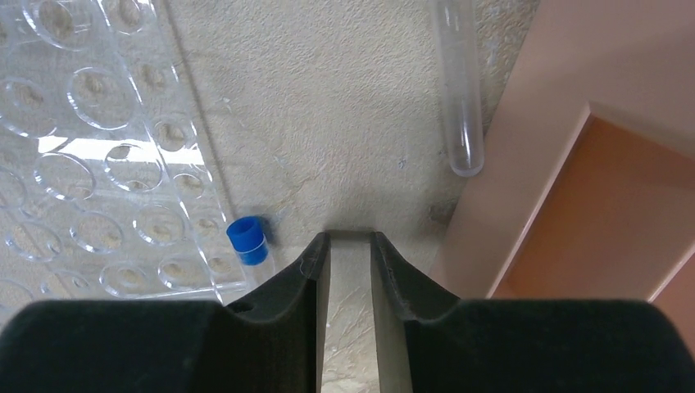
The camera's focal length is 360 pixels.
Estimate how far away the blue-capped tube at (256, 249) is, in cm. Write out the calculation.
Actual span ≈ 1.2 cm
Edge pixels: (238, 257), (267, 245)
Span in the image = √((267 − 238)² + (257 − 245)²) = 31 px
Depth = focal length × actual span ÷ span in the image = 360 × 1.2 ÷ 31 = 13.9 cm
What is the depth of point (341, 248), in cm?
15.5
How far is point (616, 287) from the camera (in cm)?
10.3
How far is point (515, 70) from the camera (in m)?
0.121
